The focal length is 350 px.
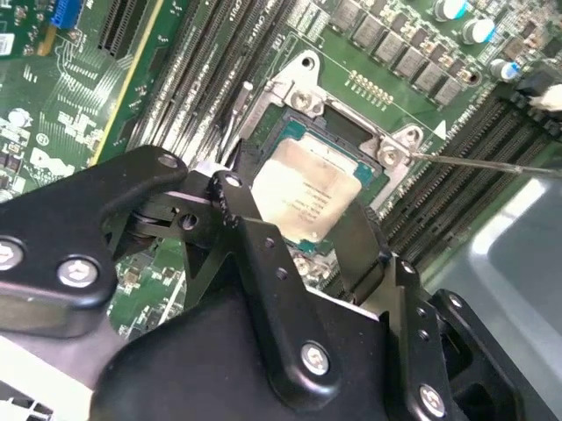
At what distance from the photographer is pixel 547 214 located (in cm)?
15.6

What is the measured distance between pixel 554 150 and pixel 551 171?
0.010m

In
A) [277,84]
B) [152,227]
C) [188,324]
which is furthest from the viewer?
[277,84]

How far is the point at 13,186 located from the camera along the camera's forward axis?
0.538 feet

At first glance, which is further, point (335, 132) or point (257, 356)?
point (335, 132)

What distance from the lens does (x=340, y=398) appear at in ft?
0.216

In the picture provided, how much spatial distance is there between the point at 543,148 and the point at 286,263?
14.5 centimetres

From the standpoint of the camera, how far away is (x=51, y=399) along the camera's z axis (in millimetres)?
56

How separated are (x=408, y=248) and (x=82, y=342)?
0.158 meters

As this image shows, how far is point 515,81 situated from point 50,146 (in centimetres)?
20.2

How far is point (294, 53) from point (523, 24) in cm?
9.1

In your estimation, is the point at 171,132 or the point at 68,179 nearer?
the point at 68,179

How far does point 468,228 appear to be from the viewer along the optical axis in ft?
0.581

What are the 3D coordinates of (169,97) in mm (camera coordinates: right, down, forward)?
(-46, -46, 145)

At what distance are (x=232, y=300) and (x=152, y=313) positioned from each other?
0.147 m

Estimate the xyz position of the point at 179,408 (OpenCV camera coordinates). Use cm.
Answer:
(-1.5, 3.1, 5.3)

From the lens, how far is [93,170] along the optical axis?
8.6 centimetres

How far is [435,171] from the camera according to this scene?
162 mm

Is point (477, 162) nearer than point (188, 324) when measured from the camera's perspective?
No

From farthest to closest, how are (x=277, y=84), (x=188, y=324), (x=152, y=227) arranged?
(x=277, y=84), (x=152, y=227), (x=188, y=324)

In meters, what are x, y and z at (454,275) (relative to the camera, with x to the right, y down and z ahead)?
(0.091, 0.036, 0.181)

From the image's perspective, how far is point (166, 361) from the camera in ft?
0.189

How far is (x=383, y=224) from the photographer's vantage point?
17.4 cm
